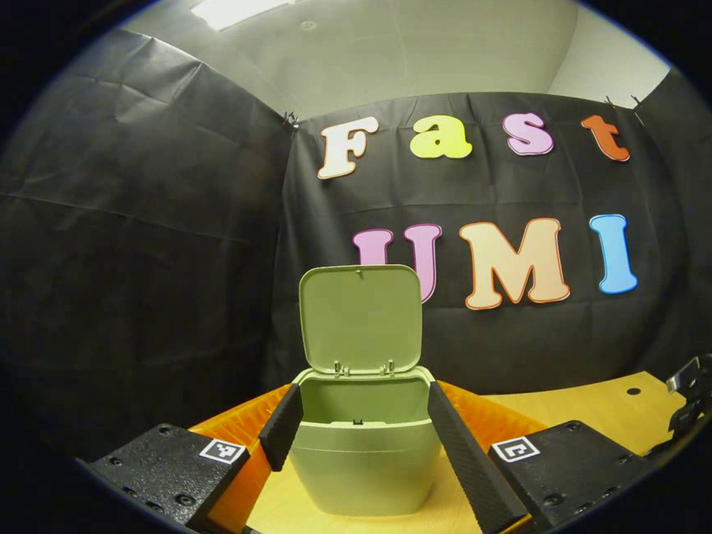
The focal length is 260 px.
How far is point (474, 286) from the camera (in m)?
0.74
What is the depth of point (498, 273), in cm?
71.7
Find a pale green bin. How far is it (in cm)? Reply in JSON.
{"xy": [365, 461], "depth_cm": 21.6}
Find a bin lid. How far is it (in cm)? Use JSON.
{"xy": [358, 299], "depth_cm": 39.0}
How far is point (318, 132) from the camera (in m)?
1.01
